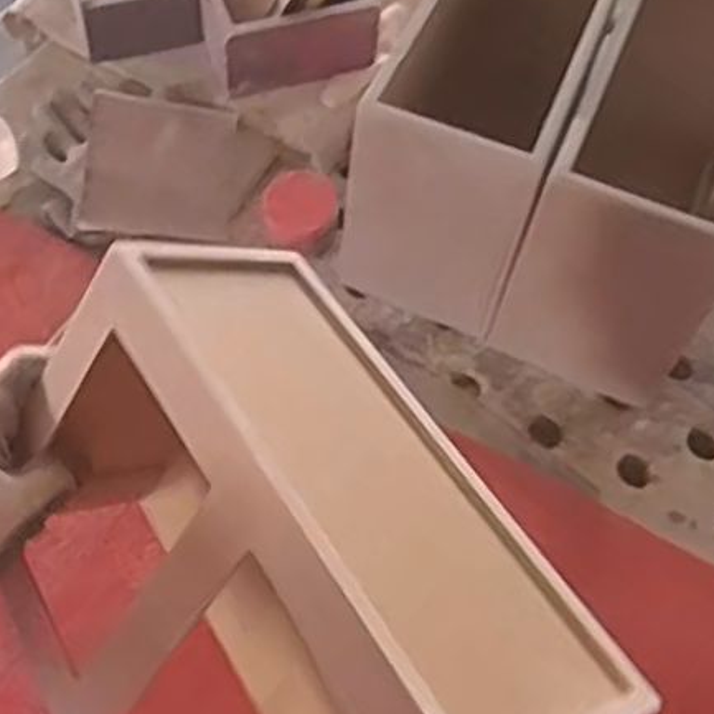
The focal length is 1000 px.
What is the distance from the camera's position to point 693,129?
815mm

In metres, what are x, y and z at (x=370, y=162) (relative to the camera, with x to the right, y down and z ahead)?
(0.009, -0.132, 0.673)

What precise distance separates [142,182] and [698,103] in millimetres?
447

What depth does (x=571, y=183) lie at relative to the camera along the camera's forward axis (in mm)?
613

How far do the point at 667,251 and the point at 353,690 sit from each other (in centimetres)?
35.9

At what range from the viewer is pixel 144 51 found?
0.85 metres

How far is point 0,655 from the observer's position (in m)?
0.63

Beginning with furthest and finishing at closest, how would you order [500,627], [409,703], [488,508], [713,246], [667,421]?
[667,421]
[713,246]
[488,508]
[500,627]
[409,703]

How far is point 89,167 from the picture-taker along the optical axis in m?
0.79

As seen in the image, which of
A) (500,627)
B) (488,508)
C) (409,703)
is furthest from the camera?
(488,508)

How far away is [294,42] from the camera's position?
31.53 inches

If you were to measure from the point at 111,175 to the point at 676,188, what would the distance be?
47.4 cm

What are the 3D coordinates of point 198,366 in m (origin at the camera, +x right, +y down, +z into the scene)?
(-0.068, 0.004, 0.431)

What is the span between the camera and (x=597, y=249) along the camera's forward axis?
64.2cm

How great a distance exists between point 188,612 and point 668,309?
0.38 m

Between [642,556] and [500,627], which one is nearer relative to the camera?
[500,627]

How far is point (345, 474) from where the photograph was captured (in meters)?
0.45

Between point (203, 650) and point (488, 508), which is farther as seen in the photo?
point (203, 650)

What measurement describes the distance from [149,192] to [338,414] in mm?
398

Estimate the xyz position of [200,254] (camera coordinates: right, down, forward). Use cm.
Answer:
(-7.7, -5.0, 48.7)

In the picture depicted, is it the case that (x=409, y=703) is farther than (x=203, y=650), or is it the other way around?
(x=203, y=650)

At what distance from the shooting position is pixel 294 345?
0.48 m

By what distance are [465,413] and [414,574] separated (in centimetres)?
33.4
